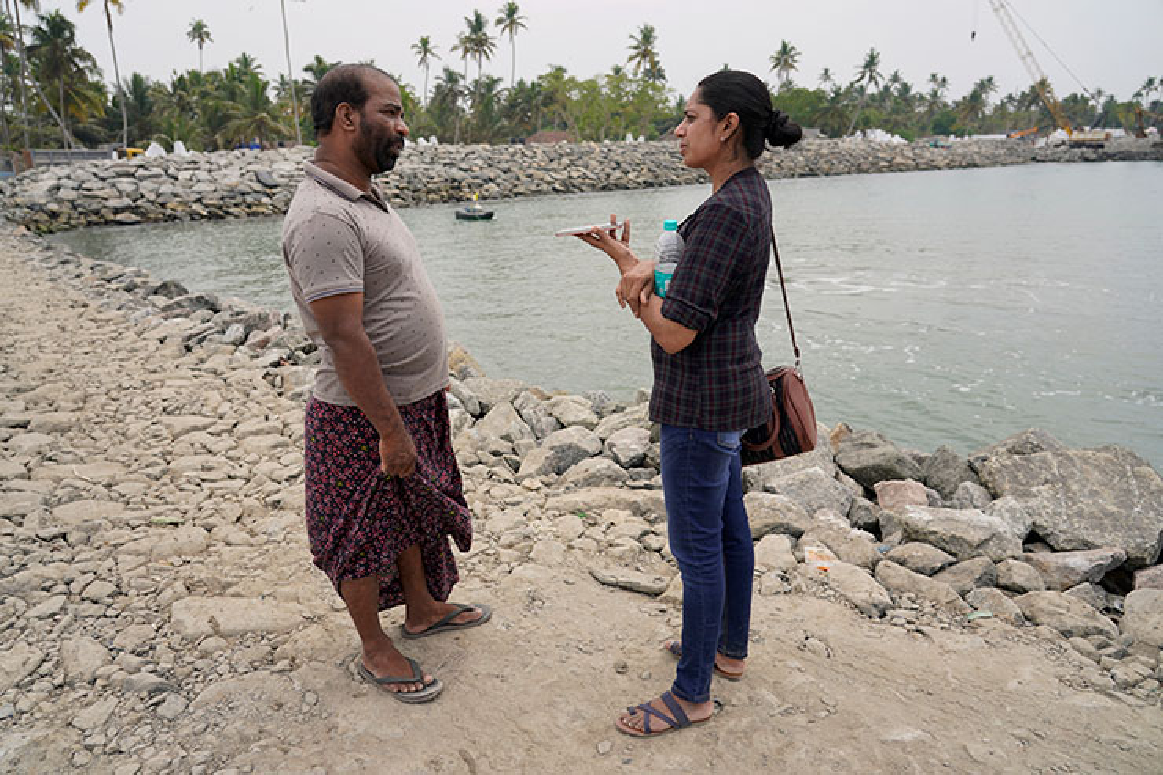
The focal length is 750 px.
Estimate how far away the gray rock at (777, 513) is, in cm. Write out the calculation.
Endpoints: (747, 517), (810, 517)
Real size ≈ 31.3 cm
Size in the image = 810 - 747 = 63 px
Depth = focal length · real size / size in the image = 750 · 31.3 / 63 = 372.6 cm
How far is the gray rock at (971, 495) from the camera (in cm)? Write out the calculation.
Endpoints: (951, 496), (992, 499)
Real size ≈ 24.8 cm
Size in the image = √((992 - 951)² + (499 - 496)²) = 41 px
Depth = focal length · real size / size in the image = 750 · 24.8 / 41 = 453.7 cm
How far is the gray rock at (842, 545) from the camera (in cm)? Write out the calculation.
Endpoints: (808, 528), (882, 558)
Real size ≈ 37.1 cm
Size in the image = √((882 - 808)² + (558 - 528)²) = 80 px
Depth = focal length · real size / size in the image = 750 · 37.1 / 80 = 347.8 cm
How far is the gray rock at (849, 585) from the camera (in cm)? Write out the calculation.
Endpoints: (818, 566), (886, 614)
Real size ≈ 33.9 cm
Size in the image = √((886 - 818)² + (614 - 566)²) = 83 px
Depth = focal length · real size / size in the image = 750 · 33.9 / 83 = 306.3 cm
